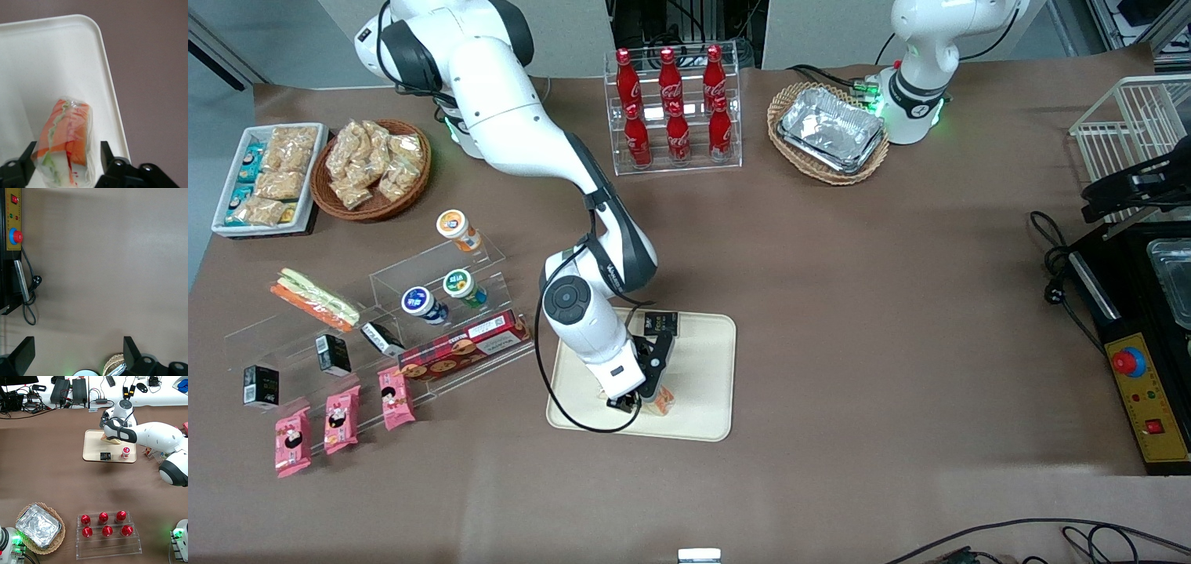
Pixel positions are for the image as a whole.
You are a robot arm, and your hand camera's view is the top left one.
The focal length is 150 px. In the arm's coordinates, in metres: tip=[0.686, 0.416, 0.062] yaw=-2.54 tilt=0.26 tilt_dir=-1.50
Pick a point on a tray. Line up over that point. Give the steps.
Tray: at (12, 59)
Spot straight below the gripper: (70, 145)
Offset right in the image ~ -0.078 m
Offset up in the image ~ 0.111 m
Image right, in the arm's axes = (cos(yaw), sin(yaw)) = (cos(-2.54), sin(-2.54)) = (-0.824, -0.566)
Image up, in the arm's axes = (-sin(yaw), cos(yaw)) = (0.566, -0.824)
Move = offset right * image right + offset up * image up = -0.078 * (-0.824, -0.566) + 0.111 * (0.566, -0.824) = (0.127, -0.047) m
New position = tip + move = (0.686, 0.416) + (0.127, -0.047) = (0.813, 0.369) m
Distance to move = sqrt(0.127**2 + (-0.047)**2) = 0.135 m
Lined up already (within 0.02 m)? 0.135 >= 0.02, so no
